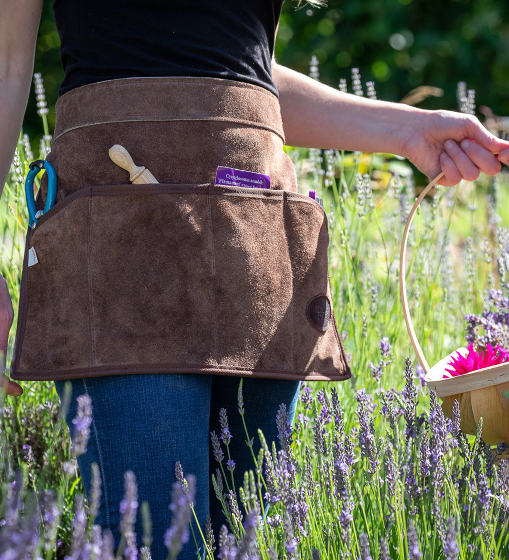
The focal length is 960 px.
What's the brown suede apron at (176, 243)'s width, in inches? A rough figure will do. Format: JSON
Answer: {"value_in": 20}
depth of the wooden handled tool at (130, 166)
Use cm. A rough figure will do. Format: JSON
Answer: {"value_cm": 132}
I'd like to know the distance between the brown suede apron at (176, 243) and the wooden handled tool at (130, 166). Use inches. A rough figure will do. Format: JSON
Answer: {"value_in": 5}
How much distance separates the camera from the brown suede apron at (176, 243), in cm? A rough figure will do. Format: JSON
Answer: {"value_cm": 132}
